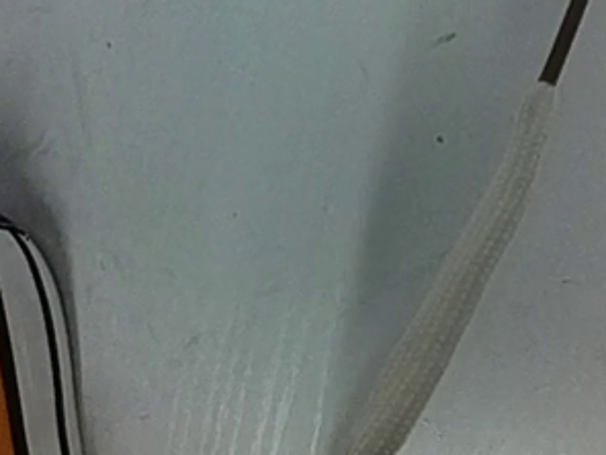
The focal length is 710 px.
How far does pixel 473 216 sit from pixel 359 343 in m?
0.04

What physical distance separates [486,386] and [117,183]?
113mm

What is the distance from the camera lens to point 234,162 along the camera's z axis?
18.2 centimetres

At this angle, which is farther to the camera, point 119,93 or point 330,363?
point 119,93

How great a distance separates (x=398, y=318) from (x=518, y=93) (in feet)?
0.20

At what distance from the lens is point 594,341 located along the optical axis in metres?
0.15

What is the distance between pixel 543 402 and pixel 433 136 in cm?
6.8

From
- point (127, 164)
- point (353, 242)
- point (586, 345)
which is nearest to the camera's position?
point (586, 345)

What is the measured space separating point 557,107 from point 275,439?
10.8 centimetres

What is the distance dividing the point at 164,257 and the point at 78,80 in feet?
0.20

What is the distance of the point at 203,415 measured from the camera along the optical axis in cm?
18.6

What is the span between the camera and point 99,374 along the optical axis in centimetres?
19.9

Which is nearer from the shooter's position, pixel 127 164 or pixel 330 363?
pixel 330 363

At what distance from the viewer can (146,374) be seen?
0.632ft

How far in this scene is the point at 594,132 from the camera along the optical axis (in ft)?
0.49

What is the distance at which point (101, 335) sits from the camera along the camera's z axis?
199mm

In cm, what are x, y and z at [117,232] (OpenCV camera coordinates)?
(-5.2, 0.2, 19.6)

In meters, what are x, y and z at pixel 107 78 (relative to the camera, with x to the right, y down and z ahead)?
(-0.057, -0.042, 0.197)

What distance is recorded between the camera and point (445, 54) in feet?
0.53

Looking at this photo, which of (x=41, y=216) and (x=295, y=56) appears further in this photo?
(x=41, y=216)

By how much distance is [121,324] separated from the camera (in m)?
0.20

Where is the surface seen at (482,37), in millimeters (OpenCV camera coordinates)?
(42, -44, 158)

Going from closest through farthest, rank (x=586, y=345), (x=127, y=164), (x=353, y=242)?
1. (x=586, y=345)
2. (x=353, y=242)
3. (x=127, y=164)
